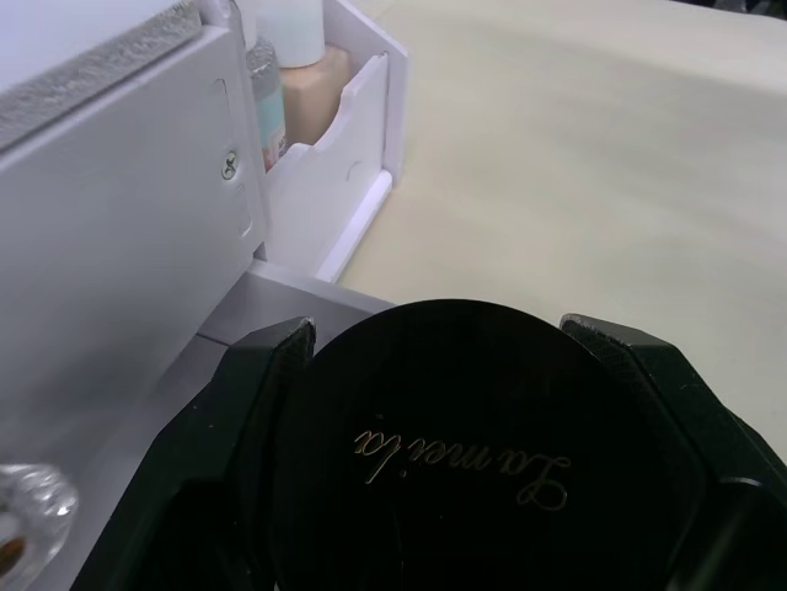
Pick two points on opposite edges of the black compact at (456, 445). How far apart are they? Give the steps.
Real size ≈ 7.9 cm
Edge pixels: (153, 445), (767, 445)
Size in the image = 767 − 153 = 614 px
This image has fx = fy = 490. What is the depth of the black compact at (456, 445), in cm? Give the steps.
Depth = focal length × real size ÷ size in the image = 490 × 7.9 ÷ 614 = 6.3 cm
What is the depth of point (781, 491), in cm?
5.6
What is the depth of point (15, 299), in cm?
6.5
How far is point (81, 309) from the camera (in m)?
0.08
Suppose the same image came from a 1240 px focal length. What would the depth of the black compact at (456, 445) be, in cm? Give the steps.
Depth = focal length × real size ÷ size in the image = 1240 × 7.9 ÷ 614 = 16.0 cm
